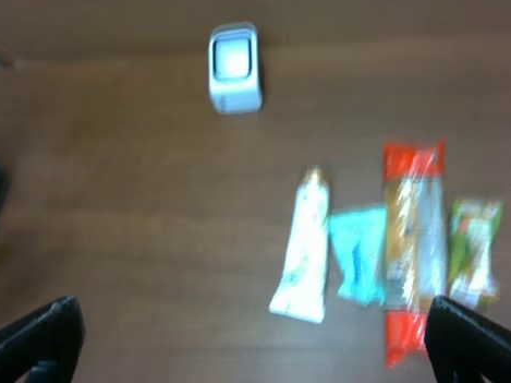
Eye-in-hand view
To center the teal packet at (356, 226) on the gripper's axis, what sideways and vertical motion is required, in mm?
right by 147, down by 194
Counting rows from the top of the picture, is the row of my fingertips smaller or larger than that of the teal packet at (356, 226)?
larger
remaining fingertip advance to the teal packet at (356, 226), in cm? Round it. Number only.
37
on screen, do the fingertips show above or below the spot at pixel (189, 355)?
above
